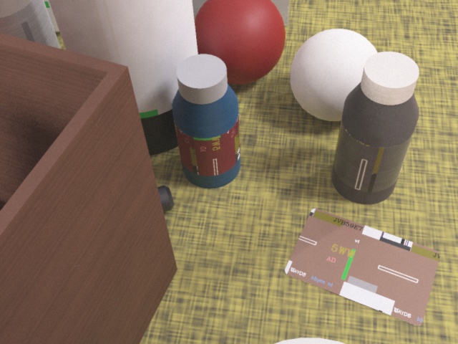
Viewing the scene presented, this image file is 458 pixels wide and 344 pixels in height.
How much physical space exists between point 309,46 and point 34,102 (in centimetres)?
20.5

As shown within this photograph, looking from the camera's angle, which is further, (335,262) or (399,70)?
(335,262)

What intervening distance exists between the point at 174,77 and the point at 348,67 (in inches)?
4.59

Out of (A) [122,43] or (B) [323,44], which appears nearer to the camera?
(A) [122,43]

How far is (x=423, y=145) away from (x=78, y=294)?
0.278m

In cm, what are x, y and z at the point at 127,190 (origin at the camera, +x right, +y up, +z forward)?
(-4.6, -0.9, 24.6)

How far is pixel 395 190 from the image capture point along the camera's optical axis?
37.9 cm

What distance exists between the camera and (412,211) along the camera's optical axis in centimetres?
36.8

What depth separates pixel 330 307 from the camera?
329mm

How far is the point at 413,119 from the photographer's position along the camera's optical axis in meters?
0.319

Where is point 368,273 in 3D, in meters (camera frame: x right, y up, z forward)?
(0.087, -0.063, 0.341)

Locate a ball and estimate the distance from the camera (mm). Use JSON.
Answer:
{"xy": [328, 71], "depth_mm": 371}

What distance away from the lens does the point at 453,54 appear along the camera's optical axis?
0.460 m

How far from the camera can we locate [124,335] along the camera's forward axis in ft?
0.965

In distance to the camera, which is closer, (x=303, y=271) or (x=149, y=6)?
(x=149, y=6)

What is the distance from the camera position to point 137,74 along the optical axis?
1.130ft

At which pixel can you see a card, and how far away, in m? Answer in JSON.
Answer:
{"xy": [365, 266], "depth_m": 0.344}

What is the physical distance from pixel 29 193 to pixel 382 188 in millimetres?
245

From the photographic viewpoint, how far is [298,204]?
1.231 ft
